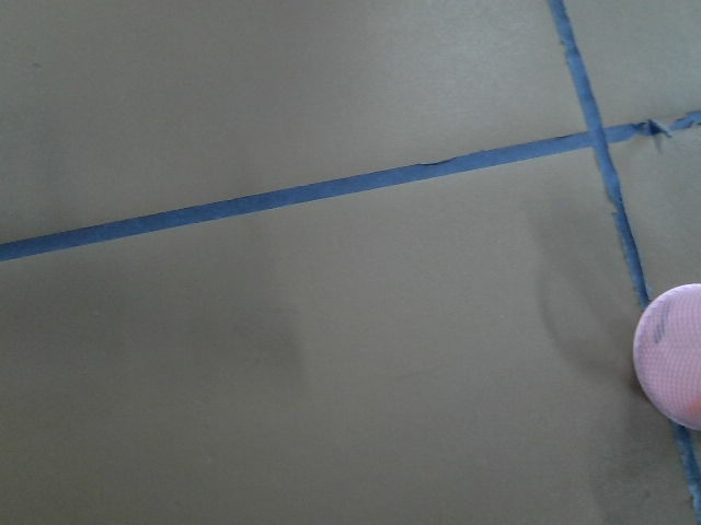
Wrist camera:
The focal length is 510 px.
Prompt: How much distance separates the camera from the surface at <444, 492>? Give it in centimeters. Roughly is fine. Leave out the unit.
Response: 28

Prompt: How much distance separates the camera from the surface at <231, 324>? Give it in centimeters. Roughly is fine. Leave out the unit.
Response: 29

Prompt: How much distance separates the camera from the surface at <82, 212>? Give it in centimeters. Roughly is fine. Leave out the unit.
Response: 30

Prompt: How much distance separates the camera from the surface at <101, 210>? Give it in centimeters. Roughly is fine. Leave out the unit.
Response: 30

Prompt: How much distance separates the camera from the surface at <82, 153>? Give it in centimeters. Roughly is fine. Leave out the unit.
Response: 30

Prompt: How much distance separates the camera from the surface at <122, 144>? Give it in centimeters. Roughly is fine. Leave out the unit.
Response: 30

